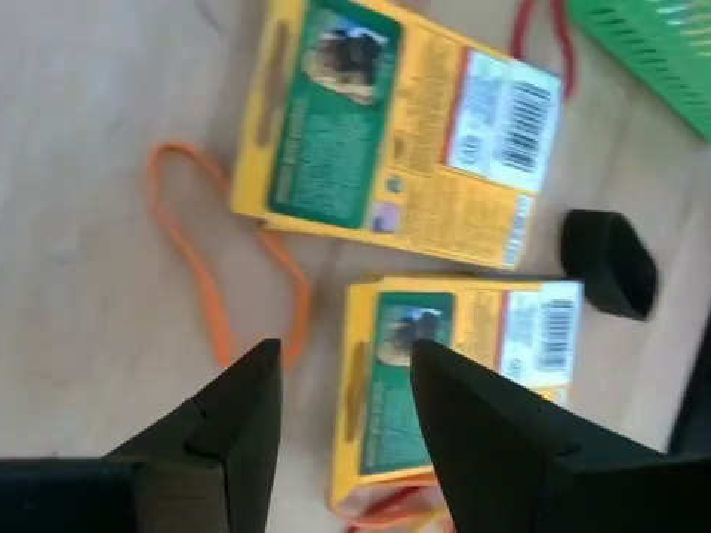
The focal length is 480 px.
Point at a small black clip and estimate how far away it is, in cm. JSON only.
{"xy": [609, 262], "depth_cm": 19.1}
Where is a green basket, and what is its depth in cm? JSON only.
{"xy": [695, 59], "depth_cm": 16.7}
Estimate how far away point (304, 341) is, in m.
0.154
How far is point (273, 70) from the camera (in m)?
0.129
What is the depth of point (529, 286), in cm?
17.8
